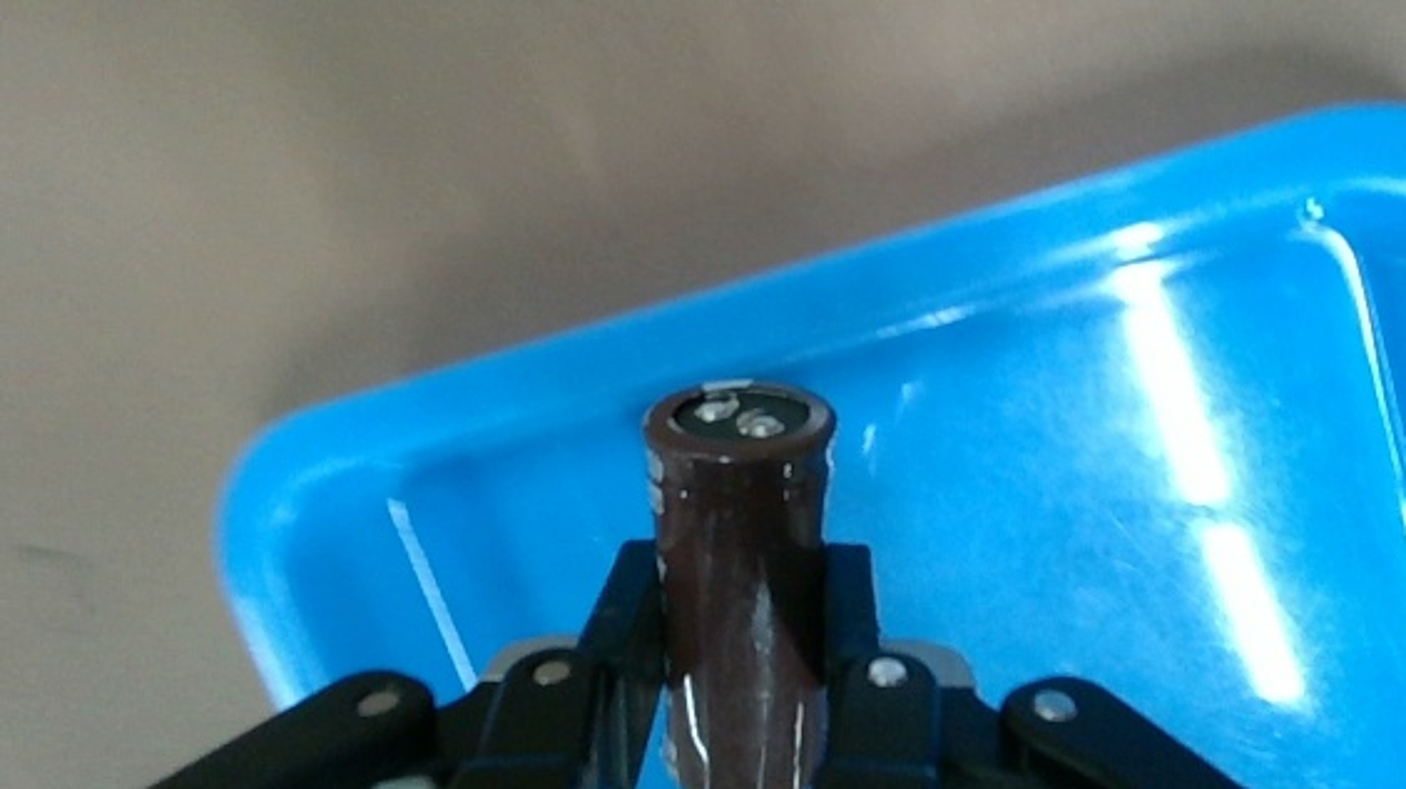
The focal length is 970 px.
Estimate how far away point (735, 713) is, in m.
0.145
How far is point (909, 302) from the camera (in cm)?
17.0
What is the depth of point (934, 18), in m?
0.189
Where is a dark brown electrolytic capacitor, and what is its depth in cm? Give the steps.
Location: (740, 606)
Endpoints: (663, 596), (827, 596)
Apparent span = 827 - 663 = 164 px
True span ~ 2.5 cm
Depth = focal length * true span / apparent span = 970 * 2.5 / 164 = 14.8 cm
